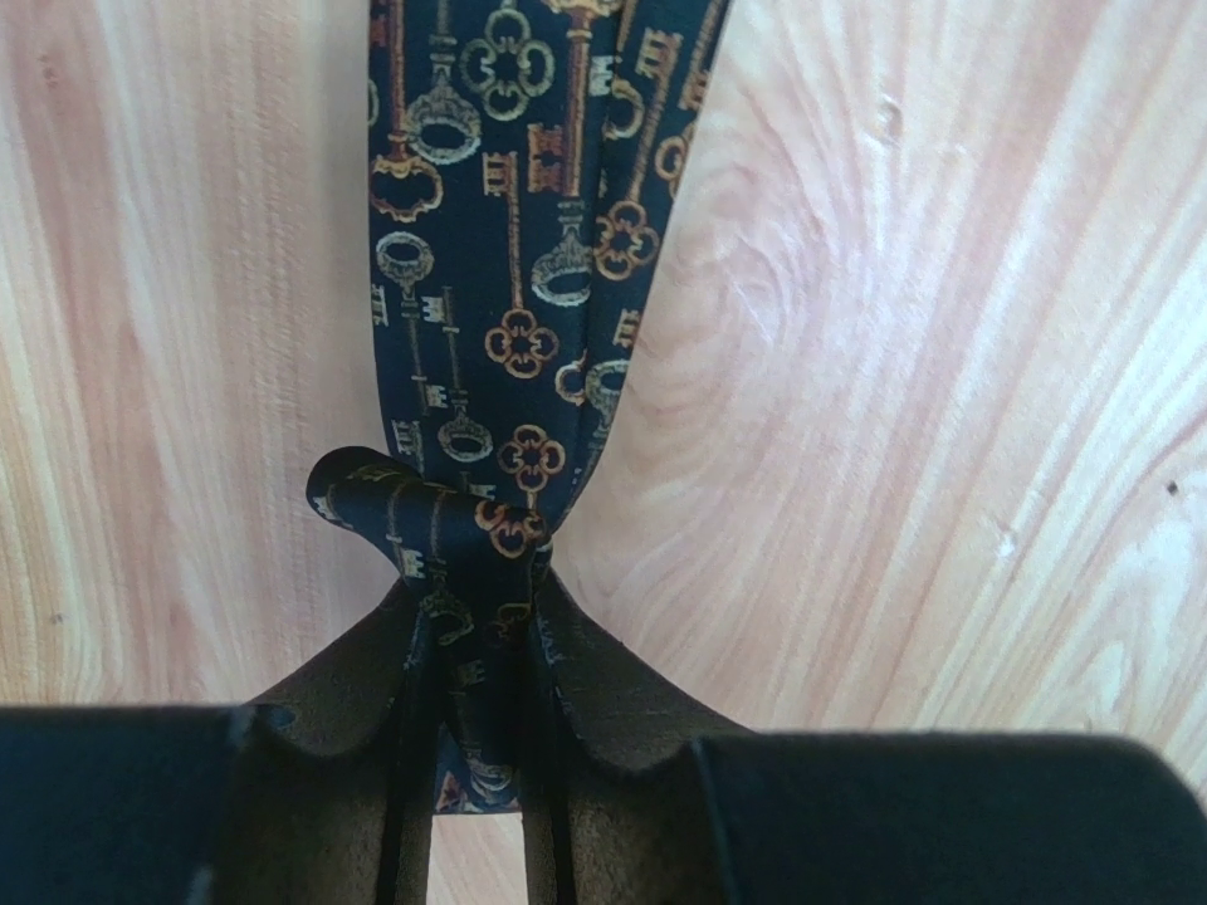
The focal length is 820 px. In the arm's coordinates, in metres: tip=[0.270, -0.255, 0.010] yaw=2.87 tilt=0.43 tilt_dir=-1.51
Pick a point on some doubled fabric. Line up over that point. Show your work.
Doubled fabric: at (533, 92)
Where the gripper would land: (482, 564)
Offset right in the picture ≈ 0.008 m
Offset up in the picture ≈ 0.079 m
Picture right, in the arm's axes = (cos(yaw), sin(yaw)) = (cos(2.87), sin(2.87)) = (-0.963, 0.268)
Picture up, in the arm's axes = (-sin(yaw), cos(yaw)) = (-0.268, -0.963)
Move = offset right × picture right + offset up × picture up = 0.008 × (-0.963, 0.268) + 0.079 × (-0.268, -0.963) = (-0.029, -0.074) m
New position = tip + move = (0.270, -0.255) + (-0.029, -0.074) = (0.241, -0.329) m
Length of the move = √((-0.029)² + (-0.074)²) = 0.079 m
Lined up to begin with (within 0.02 m)? 0.079 ≥ 0.02, so no
